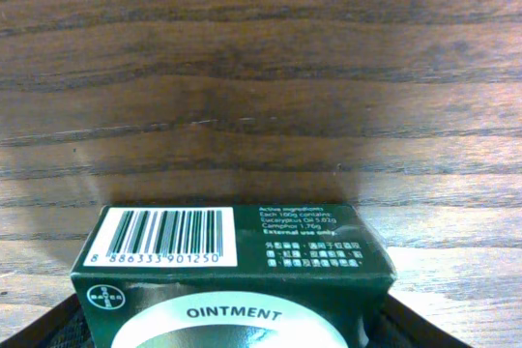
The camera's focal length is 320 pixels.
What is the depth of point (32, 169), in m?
0.076
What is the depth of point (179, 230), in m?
0.071
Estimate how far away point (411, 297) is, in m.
0.100
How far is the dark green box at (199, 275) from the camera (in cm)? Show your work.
Actual span ~ 6.3 cm
Opposite edges: (72, 276), (394, 275)
Apparent span = sqrt((394 - 72)**2 + (276 - 275)**2) = 322 px
Distance = focal length * actual span / apparent span = 320 * 6.3 / 322 = 6.3 cm
